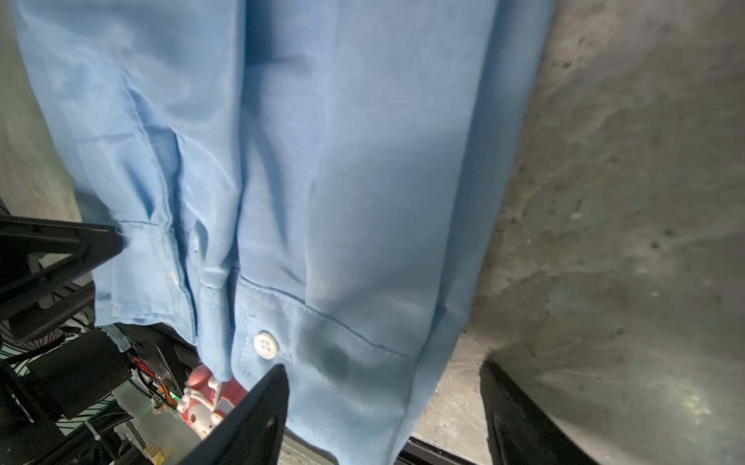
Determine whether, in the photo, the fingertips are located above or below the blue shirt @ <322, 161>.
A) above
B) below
B)
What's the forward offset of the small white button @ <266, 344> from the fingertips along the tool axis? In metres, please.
0.020 metres.
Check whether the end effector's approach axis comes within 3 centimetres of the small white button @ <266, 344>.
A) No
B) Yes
A)
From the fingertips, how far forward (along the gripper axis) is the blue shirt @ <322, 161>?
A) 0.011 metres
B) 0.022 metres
A)
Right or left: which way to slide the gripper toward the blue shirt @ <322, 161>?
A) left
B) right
A)
